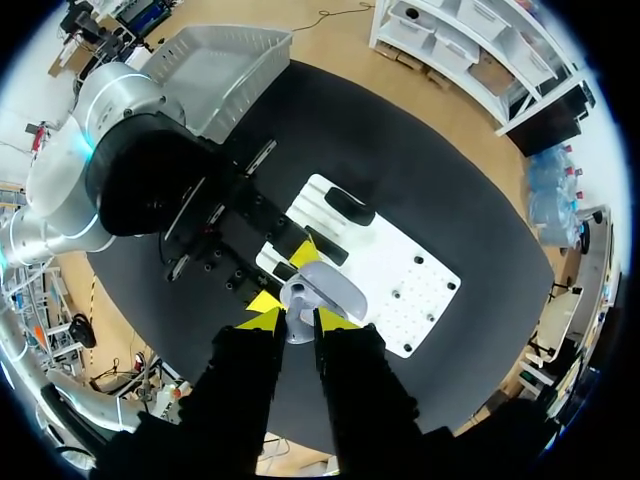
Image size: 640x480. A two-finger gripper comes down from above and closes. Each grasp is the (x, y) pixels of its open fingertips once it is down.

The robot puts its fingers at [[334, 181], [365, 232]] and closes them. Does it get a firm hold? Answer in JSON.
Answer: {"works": true}

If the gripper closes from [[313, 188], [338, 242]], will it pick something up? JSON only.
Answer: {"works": false, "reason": "slips"}

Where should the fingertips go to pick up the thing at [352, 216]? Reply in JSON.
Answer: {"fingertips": [[337, 223], [357, 194]]}

